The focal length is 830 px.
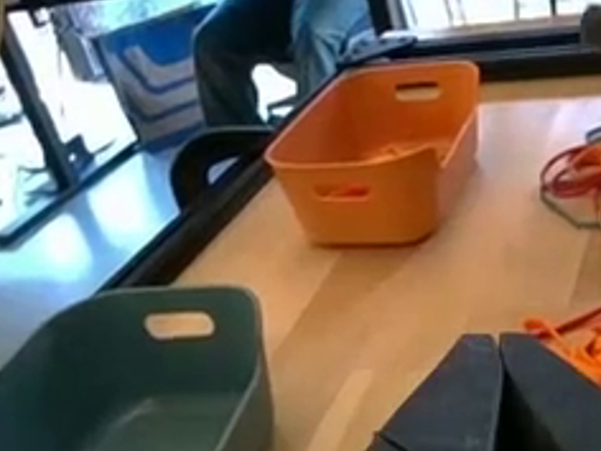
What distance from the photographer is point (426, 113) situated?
1.889 feet

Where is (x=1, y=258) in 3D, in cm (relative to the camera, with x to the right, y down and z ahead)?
(-89.7, 10.1, 267.7)

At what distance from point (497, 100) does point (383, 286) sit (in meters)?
0.249

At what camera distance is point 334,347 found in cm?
40.4

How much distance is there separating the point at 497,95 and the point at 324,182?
23.2cm

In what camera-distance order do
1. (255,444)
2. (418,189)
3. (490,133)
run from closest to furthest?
(255,444) < (418,189) < (490,133)

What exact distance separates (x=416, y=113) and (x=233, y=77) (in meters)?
1.978

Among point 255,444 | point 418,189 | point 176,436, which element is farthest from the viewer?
point 418,189

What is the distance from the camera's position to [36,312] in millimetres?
2296

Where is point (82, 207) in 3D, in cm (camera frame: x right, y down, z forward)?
(-70.7, -5.9, 287.6)

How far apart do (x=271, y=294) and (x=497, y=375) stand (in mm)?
383

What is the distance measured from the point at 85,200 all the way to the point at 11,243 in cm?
29.3

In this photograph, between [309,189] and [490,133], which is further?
[490,133]

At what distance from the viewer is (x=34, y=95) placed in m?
2.844

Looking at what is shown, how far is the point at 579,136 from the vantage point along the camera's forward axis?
1.740 feet

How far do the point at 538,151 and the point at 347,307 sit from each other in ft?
0.610

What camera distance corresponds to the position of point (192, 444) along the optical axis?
0.365 meters

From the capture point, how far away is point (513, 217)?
46.4cm

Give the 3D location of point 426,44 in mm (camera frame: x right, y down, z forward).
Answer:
(115, -163, 737)

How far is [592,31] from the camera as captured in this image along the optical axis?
411mm

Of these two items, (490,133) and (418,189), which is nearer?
(418,189)

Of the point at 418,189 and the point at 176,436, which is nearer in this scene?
the point at 176,436

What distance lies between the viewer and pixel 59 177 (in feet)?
9.810
